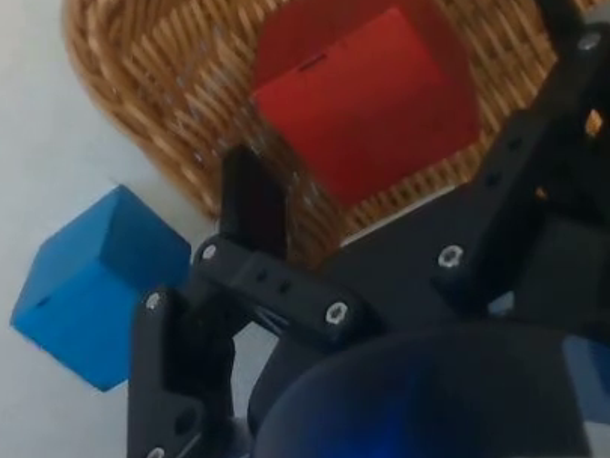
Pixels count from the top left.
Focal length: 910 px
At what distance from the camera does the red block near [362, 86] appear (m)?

0.254 metres

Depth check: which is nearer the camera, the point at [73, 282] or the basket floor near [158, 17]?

The basket floor near [158, 17]

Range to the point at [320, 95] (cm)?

25.6 centimetres

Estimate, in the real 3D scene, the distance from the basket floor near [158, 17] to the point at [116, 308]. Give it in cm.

11.3 centimetres

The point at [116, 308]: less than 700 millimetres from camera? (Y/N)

Y

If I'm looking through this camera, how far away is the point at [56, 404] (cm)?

44.0 centimetres

